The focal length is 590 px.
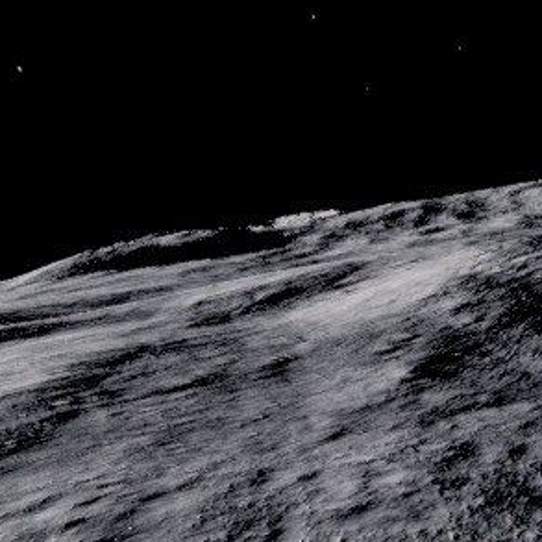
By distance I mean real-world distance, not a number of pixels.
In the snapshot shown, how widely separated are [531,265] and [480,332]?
13626 millimetres

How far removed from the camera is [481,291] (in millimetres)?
28753

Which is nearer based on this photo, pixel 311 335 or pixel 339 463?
pixel 339 463

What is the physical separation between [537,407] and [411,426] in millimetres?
3178

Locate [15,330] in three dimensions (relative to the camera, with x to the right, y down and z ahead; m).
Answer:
(-18.23, 4.41, 44.63)

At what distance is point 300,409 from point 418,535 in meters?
7.85

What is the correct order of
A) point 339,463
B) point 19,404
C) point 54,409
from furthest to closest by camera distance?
point 19,404, point 54,409, point 339,463

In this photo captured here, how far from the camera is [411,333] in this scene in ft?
76.1

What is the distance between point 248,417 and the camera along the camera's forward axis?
52.3ft

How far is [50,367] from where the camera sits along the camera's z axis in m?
26.4

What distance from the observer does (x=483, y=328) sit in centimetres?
2227

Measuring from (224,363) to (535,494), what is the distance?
48.9 ft

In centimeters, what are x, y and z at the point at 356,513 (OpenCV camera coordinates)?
(140, 391, 937)

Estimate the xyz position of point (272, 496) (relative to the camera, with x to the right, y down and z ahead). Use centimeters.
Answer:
(8, 402, 1047)

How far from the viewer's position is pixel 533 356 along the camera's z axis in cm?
1807

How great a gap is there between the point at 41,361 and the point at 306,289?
20.8 m

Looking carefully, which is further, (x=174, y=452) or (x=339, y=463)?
(x=174, y=452)

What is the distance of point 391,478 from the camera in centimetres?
1063

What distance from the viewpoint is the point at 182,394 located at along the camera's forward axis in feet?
62.6

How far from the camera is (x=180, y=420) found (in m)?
16.2

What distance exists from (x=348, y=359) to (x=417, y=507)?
11788 mm

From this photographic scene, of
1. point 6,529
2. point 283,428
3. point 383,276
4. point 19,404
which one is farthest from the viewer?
point 383,276

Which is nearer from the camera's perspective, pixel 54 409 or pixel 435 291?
pixel 54 409
